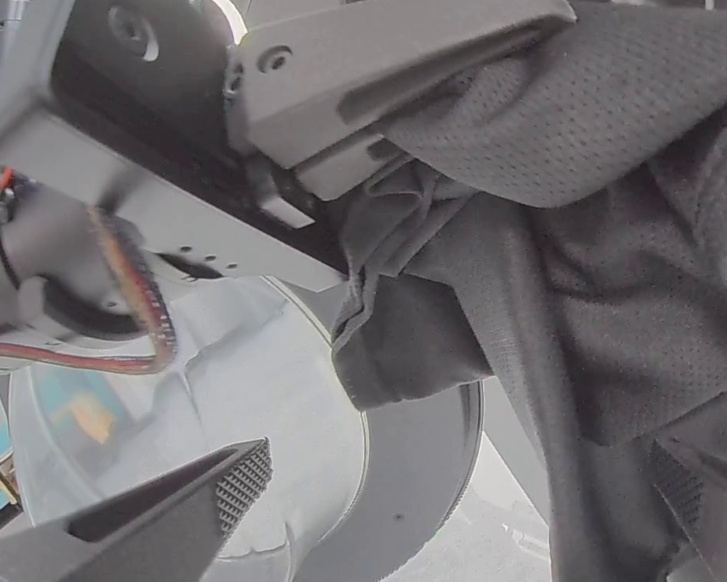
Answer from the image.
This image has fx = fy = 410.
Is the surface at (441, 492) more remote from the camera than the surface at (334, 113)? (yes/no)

yes

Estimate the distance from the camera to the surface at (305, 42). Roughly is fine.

7 centimetres

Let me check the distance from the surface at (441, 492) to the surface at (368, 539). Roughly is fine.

8 centimetres

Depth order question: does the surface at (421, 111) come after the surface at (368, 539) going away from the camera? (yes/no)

no

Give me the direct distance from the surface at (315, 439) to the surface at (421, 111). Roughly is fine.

26 centimetres

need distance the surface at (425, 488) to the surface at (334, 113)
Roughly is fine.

29 centimetres

